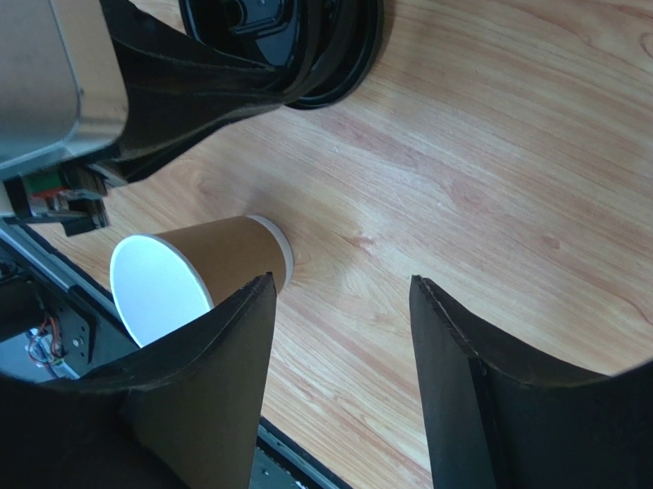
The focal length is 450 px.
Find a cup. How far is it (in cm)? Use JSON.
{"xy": [178, 269], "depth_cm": 24.1}
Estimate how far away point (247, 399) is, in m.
0.109
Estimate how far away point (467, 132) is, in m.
0.236
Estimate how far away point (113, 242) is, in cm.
43.3
